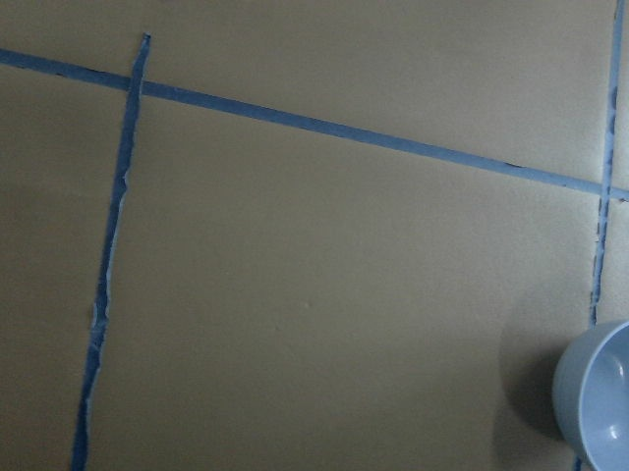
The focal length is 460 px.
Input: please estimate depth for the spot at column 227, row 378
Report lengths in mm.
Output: Close to 329 mm.
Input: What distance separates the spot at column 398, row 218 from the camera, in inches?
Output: I'd estimate 14.4 in.
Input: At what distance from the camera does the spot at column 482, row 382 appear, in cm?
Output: 37.9 cm, roughly.
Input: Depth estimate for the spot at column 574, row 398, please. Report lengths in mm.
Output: I'd estimate 353 mm.
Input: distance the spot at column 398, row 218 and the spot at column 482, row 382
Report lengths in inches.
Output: The distance is about 6.1 in.
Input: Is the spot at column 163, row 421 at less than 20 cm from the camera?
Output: No.
